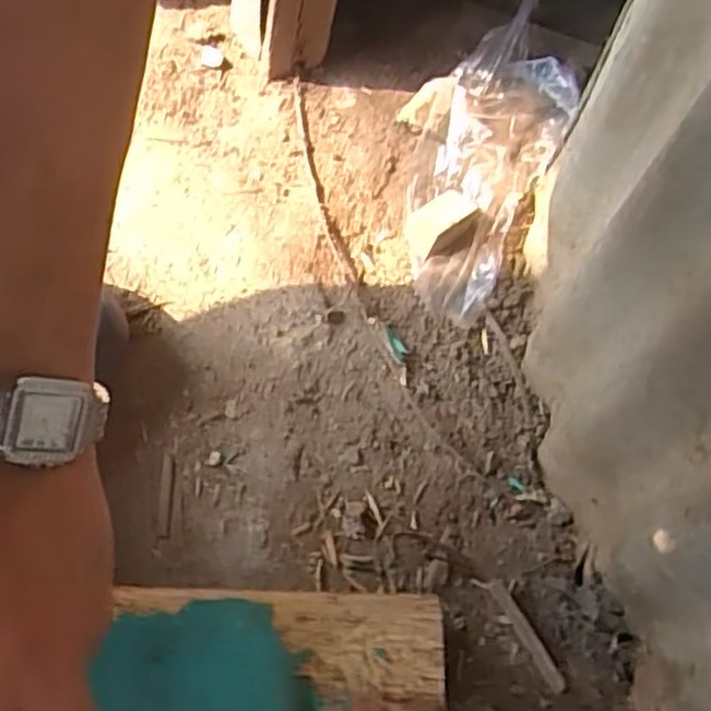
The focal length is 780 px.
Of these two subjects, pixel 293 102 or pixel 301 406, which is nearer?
pixel 301 406

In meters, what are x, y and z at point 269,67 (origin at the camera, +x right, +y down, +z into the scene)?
(-0.066, -0.222, 0.590)

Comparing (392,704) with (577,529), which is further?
(577,529)

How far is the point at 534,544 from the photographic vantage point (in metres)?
0.516

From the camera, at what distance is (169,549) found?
0.480 meters

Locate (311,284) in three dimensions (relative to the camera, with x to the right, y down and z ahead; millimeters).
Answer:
(-31, -50, 551)

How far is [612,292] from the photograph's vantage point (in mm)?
427

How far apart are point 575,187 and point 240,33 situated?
0.289 m

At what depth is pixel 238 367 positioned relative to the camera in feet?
1.701

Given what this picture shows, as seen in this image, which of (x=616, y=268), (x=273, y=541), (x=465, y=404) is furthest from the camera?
(x=465, y=404)

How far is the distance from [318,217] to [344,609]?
0.272 meters

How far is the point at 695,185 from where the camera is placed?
343 millimetres

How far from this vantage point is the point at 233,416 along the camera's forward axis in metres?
0.511

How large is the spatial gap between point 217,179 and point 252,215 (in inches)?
1.60

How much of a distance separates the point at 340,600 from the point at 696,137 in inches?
11.44

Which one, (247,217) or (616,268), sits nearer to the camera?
(616,268)

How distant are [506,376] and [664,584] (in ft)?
0.610

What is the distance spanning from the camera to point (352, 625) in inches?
16.89

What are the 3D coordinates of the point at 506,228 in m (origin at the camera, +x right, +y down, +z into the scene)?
(0.110, -0.093, 0.571)

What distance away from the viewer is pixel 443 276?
56.9 cm

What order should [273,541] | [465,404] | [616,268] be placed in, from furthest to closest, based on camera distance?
[465,404], [273,541], [616,268]

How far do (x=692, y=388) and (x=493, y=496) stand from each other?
19.1 cm

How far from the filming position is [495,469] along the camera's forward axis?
531 millimetres
